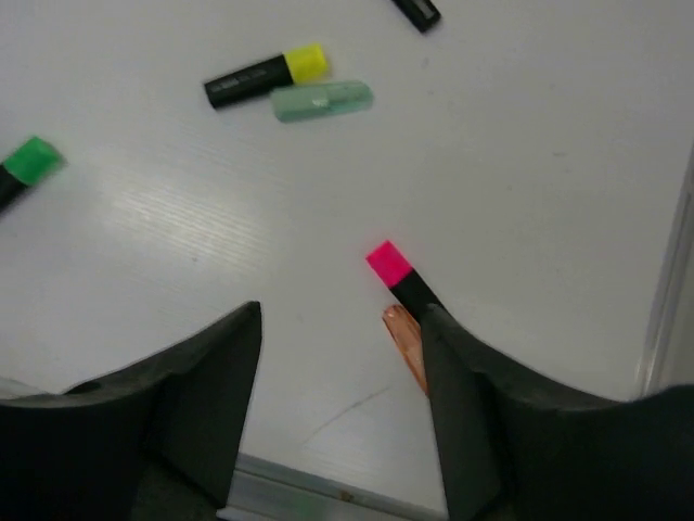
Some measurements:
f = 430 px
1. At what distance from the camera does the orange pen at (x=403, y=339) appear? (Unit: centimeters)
34.8cm
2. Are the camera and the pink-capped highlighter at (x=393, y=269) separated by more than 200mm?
Yes
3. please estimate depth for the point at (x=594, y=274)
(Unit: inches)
14.9in
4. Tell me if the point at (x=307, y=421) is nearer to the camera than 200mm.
No
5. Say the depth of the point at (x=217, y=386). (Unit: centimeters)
10.6cm
